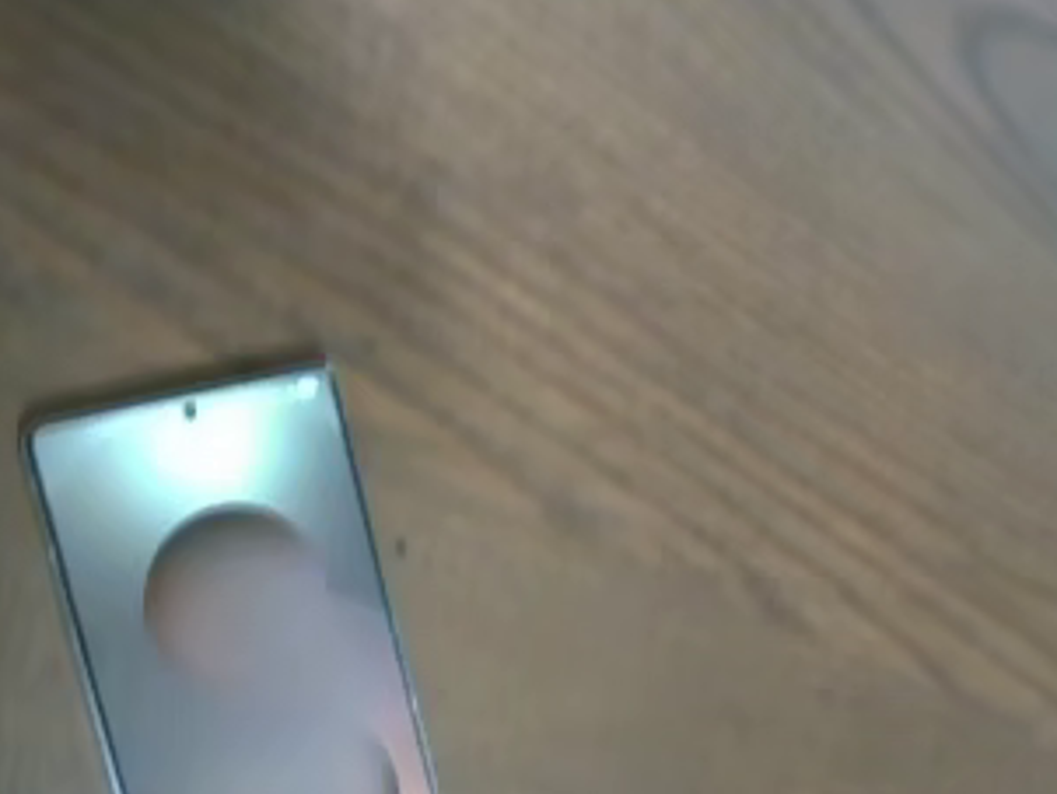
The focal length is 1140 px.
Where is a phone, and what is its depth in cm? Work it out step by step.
Position in the image: (246, 687)
Edge pixels: (106, 763), (412, 687)
Apparent span = √((412 − 106)² + (763 − 687)²) = 315 px
Actual span ≈ 7.7 cm
Depth = focal length × actual span / apparent span = 1140 × 7.7 / 315 = 27.9 cm
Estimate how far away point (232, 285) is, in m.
0.284
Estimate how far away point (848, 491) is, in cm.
39.4
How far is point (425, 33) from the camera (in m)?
0.315
